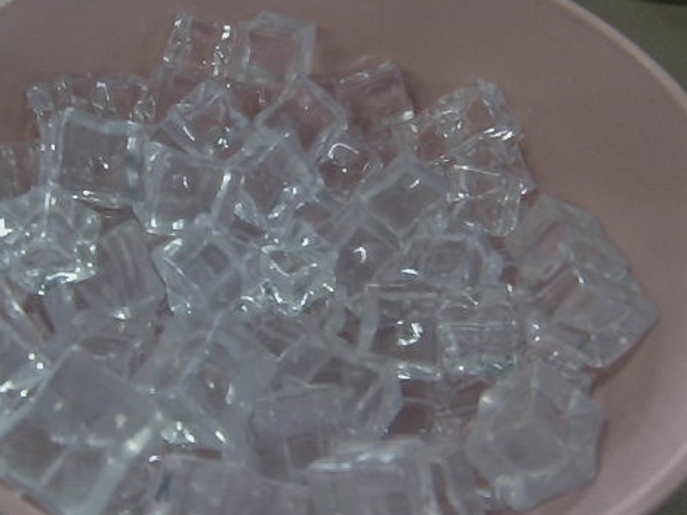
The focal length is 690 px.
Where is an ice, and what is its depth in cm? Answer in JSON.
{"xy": [532, 438], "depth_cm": 14.9}
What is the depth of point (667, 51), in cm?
35.5
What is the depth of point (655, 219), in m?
0.180
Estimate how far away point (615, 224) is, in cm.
19.4
